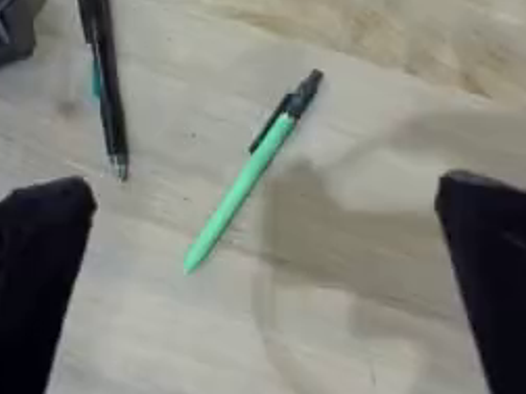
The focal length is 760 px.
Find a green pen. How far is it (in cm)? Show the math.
Position in the image: (295, 103)
Opposite edges: (183, 269), (315, 72)
Span in the image = sqrt((315 - 183)^2 + (269 - 72)^2) = 237 px
Actual span ≈ 14.5 cm
Depth = focal length * actual span / span in the image = 760 * 14.5 / 237 = 46.5 cm
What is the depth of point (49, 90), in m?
0.486
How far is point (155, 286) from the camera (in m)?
0.474
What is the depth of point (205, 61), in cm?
47.3
